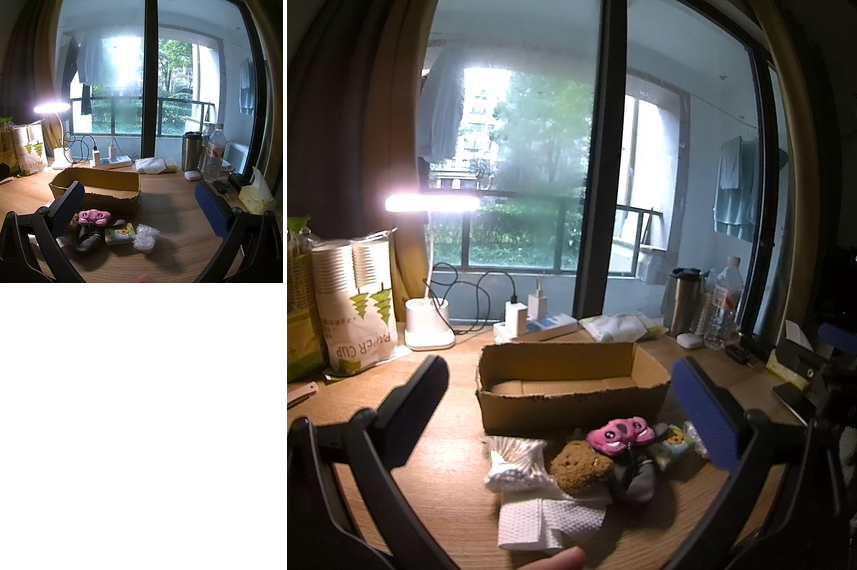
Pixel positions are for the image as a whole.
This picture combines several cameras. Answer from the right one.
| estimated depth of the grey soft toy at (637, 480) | 9 inches. |
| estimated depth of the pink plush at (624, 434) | 10 inches. |
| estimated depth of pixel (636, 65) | 33 inches. |
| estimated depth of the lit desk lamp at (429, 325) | 19 inches. |
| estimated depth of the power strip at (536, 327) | 23 inches. |
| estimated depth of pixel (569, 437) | 12 inches. |
